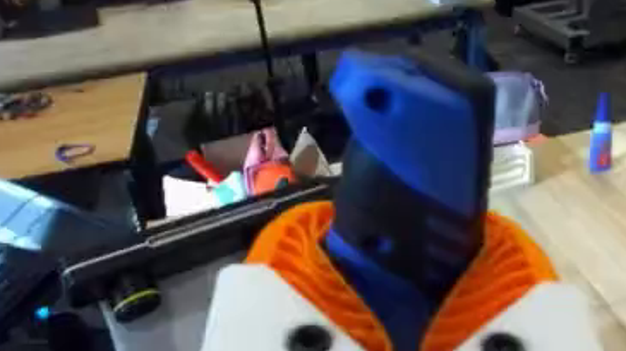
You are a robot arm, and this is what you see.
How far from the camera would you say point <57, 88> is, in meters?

1.819 m

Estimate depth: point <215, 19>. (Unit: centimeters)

232.2 cm

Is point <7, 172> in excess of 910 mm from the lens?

Yes

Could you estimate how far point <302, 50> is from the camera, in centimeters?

213.3 cm

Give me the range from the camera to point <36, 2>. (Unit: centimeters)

330.7 cm

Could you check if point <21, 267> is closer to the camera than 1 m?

Yes

